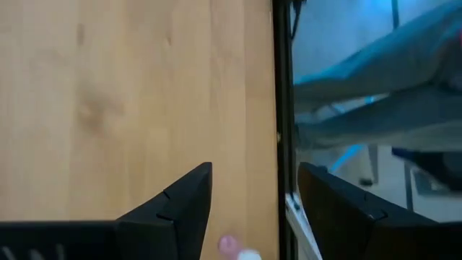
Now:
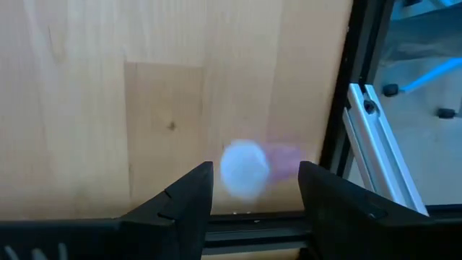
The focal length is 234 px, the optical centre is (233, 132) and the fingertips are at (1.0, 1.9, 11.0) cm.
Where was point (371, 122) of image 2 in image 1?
[300, 217]
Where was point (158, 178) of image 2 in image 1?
out of view
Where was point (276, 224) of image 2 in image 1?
out of view
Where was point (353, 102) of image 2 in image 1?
[289, 206]
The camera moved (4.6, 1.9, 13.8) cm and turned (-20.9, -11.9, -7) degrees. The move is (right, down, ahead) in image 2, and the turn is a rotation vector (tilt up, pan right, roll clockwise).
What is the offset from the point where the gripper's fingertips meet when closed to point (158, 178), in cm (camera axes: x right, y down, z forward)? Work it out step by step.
Same point in image 1: out of view, so can't triangulate
Depth ≈ 16.5 cm
Right of the camera = (x − centre x) × depth / focal length = (158 − 233) × 16.5 / 234 = -5.3 cm
Down from the camera = (y − centre y) × depth / focal length = (178 − 132) × 16.5 / 234 = 3.2 cm
Offset = (right, down, depth) − fingertips = (-5.3, 3.2, 16.5) − (1.0, 1.9, 11.0) = (-6.3, 1.3, 5.5) cm
Between the fingers? no
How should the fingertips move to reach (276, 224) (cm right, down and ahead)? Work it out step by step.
Same point in image 1: out of view, so can't triangulate
Depth ≈ 18.1 cm
Right of the camera = (x − centre x) × depth / focal length = (276 − 233) × 18.1 / 234 = 3.3 cm
Down from the camera = (y − centre y) × depth / focal length = (224 − 132) × 18.1 / 234 = 7.1 cm
Offset = (right, down, depth) − fingertips = (3.3, 7.1, 18.1) − (1.0, 1.9, 11.0) = (2.3, 5.2, 7.1) cm
Between the fingers? no
